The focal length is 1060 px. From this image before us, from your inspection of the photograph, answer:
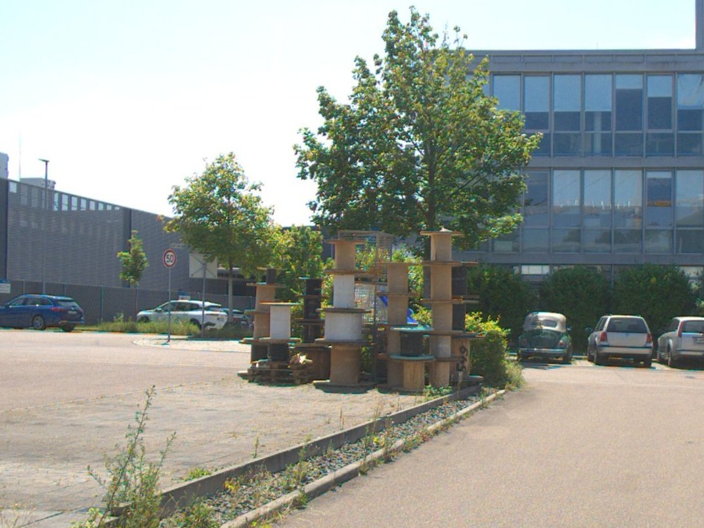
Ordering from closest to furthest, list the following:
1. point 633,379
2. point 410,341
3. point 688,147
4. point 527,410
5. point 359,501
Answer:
point 359,501 → point 527,410 → point 410,341 → point 633,379 → point 688,147

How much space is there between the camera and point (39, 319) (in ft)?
150

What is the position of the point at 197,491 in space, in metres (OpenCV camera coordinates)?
(-1.14, 1.61, 7.93)

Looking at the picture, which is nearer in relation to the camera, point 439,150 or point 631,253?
point 439,150

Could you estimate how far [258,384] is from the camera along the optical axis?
19.9m

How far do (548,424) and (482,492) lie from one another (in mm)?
5972

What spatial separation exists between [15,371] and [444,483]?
14.6 metres

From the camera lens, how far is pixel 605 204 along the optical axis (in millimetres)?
41217

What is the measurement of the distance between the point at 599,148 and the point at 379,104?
12500mm

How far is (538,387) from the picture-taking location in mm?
21800

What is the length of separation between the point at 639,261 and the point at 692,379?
50.4ft

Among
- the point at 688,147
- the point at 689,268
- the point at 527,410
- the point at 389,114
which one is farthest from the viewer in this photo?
the point at 688,147

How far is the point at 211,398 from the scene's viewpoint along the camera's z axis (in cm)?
1693

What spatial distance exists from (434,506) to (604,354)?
2364 centimetres

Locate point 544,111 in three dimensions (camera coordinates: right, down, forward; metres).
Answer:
(7.67, -5.78, 41.91)

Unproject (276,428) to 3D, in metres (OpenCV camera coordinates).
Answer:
(-0.89, 1.88, 12.74)

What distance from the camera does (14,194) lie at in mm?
72603

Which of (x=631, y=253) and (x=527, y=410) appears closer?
(x=527, y=410)

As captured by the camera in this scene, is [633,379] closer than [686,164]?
Yes

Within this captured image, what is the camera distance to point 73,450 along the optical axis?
34.6ft

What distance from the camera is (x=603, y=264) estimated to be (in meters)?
41.1

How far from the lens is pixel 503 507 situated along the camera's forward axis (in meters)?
8.58

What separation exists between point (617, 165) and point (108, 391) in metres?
27.6
